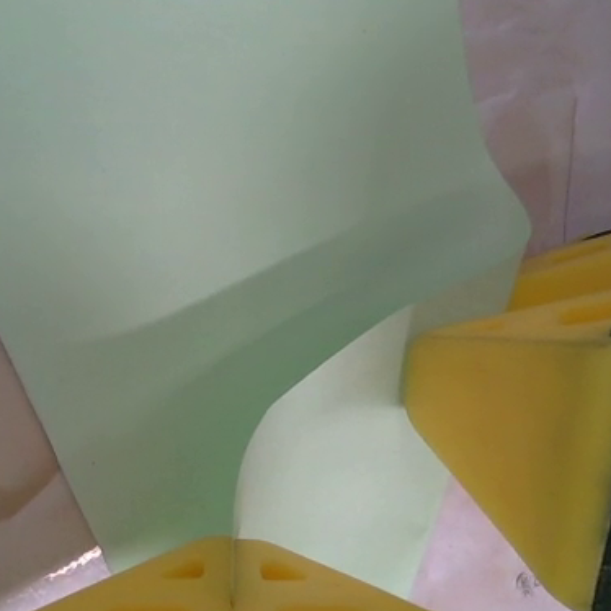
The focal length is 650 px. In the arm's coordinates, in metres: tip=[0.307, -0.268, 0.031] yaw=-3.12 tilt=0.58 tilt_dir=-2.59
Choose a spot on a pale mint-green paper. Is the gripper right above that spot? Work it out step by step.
Pale mint-green paper: at (201, 156)
Where the gripper would land: (183, 522)
Offset right in the image ≈ 0.003 m
Offset up in the image ≈ 0.060 m
Image right, in the arm's axes = (cos(yaw), sin(yaw)) = (cos(-3.12), sin(-3.12)) = (-1.000, -0.022)
Image up, in the arm's axes = (-sin(yaw), cos(yaw)) = (0.022, -1.000)
Move = offset right * image right + offset up * image up = 0.003 * (-1.000, -0.022) + 0.060 * (0.022, -1.000) = (-0.002, -0.060) m
Goal = tip + move = (0.307, -0.268) + (-0.002, -0.060) = (0.305, -0.328) m
Length of the move = sqrt((-0.002)^2 + (-0.060)^2) = 0.060 m
Lined up (within 0.02 m)? 0.060 >= 0.02, so no
